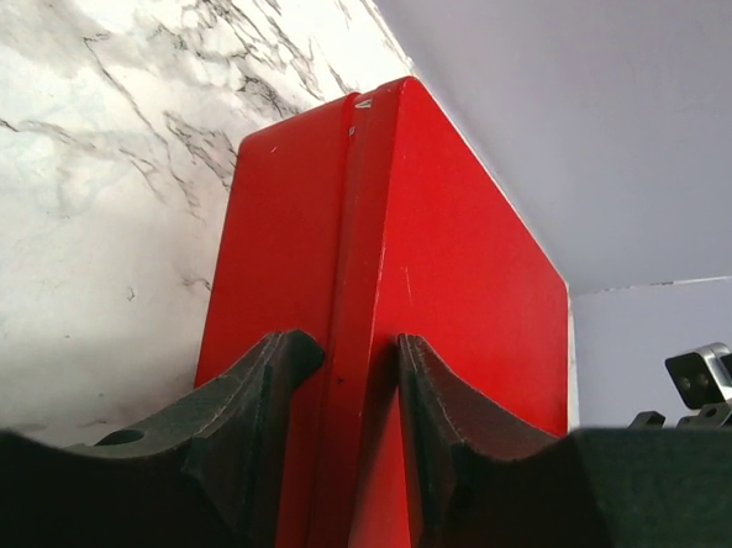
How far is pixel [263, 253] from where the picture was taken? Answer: Looks like 17.0 cm.
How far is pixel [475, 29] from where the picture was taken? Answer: Looks like 34.5 cm.
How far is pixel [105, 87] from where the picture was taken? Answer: Looks like 15.5 cm.
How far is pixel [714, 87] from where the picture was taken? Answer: Looks like 36.2 cm.
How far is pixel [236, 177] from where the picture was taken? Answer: Looks like 19.5 cm.
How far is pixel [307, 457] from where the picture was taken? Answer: Looks like 13.1 cm.
